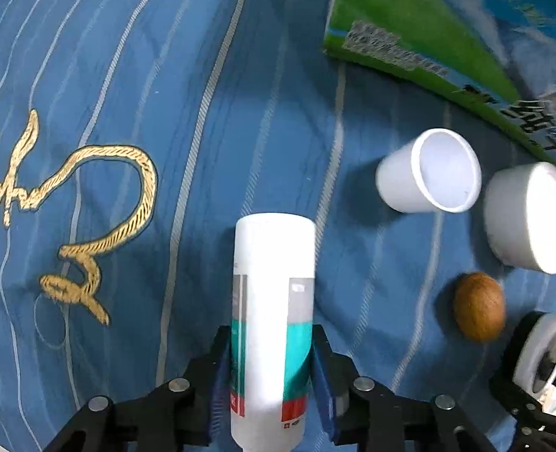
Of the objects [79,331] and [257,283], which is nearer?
[257,283]

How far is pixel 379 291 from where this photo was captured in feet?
0.425

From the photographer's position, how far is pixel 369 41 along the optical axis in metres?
0.100

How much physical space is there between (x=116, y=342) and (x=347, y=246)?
0.132m

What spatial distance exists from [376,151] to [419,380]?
133 mm

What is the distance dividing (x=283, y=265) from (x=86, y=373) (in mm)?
140

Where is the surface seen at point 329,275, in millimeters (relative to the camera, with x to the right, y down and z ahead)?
(25, 23, 128)

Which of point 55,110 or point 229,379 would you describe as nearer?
point 229,379

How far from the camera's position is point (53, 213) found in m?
0.118

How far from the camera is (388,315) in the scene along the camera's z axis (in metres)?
0.129

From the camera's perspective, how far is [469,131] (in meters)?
0.132

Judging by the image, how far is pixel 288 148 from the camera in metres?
0.127

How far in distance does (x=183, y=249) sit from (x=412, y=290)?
119 millimetres

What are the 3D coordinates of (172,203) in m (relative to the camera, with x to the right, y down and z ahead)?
(-0.050, -0.011, 0.123)

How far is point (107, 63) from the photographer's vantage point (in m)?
0.118

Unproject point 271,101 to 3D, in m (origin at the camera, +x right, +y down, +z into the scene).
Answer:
(-0.003, -0.062, 0.126)

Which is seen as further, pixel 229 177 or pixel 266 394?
pixel 229 177

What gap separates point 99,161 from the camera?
0.390 ft

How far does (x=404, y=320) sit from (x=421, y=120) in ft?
0.364

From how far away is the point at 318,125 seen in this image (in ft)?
0.419

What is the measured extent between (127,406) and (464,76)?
196 mm
